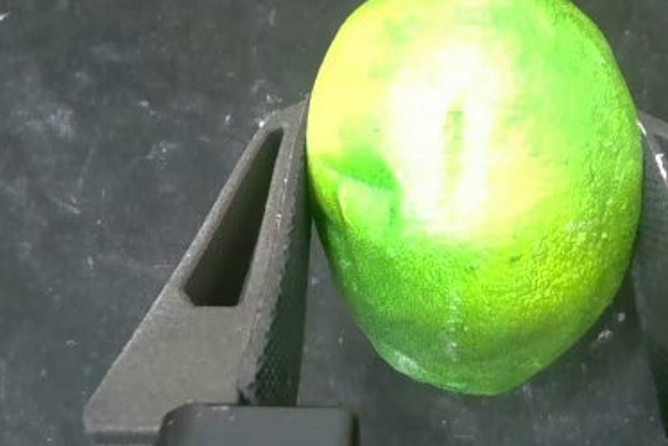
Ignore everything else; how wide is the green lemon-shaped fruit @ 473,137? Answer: approx. 2.4 inches
